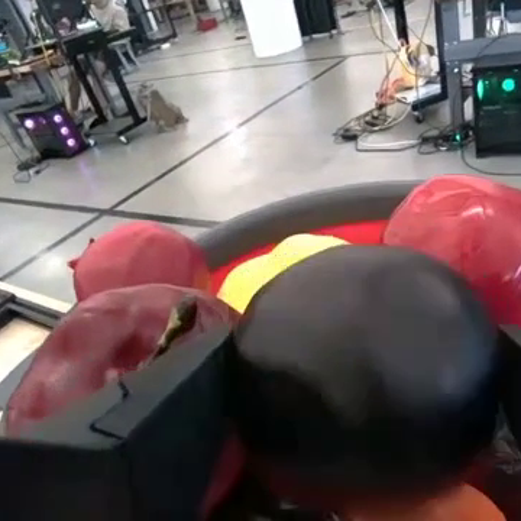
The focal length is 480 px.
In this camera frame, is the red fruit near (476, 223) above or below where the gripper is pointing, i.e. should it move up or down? Up.
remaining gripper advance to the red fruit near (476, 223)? 4.0 centimeters.
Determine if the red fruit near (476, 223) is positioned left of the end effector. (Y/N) N.
